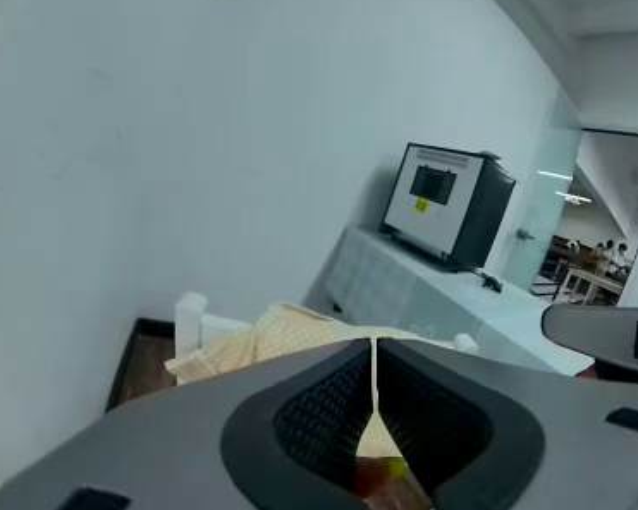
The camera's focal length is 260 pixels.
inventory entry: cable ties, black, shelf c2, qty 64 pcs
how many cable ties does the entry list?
64 pcs
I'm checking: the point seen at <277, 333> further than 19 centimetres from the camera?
Yes
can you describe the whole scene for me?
a gripper with dark textured fingers points toward a yellowish checkered cloth in a room with plain pale walls. a boxy machine with a light front and dark sides sits on a covered table, tilted in the view. off to the right, a glass door leads to another area with tables and a few people.
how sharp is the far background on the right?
a bit soft and blurry
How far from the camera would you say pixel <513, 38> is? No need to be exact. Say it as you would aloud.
One hundred twelve centimetres
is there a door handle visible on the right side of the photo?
yes, there is
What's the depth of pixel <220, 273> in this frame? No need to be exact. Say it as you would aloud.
One hundred twenty-four centimetres
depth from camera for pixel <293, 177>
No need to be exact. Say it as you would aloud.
One hundred sixteen centimetres
